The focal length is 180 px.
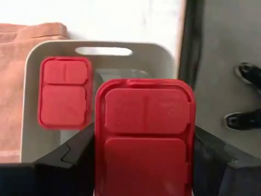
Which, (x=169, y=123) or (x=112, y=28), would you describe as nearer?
(x=169, y=123)

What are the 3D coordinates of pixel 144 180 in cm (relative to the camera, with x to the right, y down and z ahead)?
(0.6, 3.7, 7.9)

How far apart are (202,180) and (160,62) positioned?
126 millimetres

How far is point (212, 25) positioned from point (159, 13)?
84.2 centimetres

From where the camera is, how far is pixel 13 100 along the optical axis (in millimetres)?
228

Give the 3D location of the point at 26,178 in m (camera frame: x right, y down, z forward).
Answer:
(-0.021, 0.016, 0.034)

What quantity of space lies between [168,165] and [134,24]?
0.734ft

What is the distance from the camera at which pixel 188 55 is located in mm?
255

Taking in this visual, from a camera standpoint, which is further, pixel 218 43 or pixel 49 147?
pixel 218 43

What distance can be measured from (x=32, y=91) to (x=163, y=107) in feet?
0.466

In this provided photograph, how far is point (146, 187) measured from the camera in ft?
0.261

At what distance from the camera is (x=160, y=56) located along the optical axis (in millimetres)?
174

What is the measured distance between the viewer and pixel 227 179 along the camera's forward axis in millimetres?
63

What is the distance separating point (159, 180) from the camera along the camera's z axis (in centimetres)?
8.0

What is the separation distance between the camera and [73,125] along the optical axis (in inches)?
6.18

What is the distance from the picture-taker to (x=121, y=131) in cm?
7.9

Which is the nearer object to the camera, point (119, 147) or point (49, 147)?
point (119, 147)
